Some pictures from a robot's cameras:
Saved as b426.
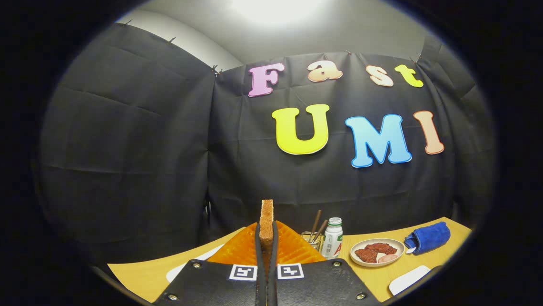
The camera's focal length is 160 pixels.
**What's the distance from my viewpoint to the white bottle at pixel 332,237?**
The camera sees the white bottle at pixel 332,237 at a depth of 0.357 metres.

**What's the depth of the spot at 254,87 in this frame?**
The depth of the spot at 254,87 is 1.089 metres.

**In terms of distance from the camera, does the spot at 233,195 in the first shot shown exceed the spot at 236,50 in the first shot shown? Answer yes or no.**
No

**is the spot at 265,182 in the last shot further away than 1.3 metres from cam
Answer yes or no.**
No

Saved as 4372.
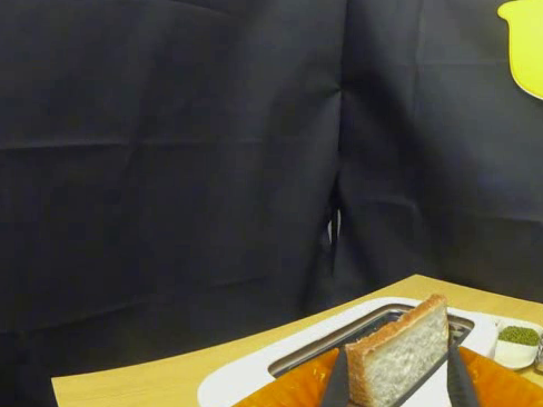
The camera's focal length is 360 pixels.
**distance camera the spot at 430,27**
The spot at 430,27 sits 0.799 metres from the camera.

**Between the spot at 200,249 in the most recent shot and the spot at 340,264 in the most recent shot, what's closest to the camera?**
In the depth comparison of the spot at 200,249 in the most recent shot and the spot at 340,264 in the most recent shot, the closer one is the spot at 200,249 in the most recent shot.

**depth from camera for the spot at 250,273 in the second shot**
The camera's distance to the spot at 250,273 in the second shot comes out to 0.961 metres.

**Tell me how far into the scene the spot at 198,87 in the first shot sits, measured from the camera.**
The camera's distance to the spot at 198,87 in the first shot comes out to 1.046 metres.

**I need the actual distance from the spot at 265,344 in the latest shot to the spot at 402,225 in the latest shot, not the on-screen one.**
The vector from the spot at 265,344 in the latest shot to the spot at 402,225 in the latest shot has a length of 0.517 metres.

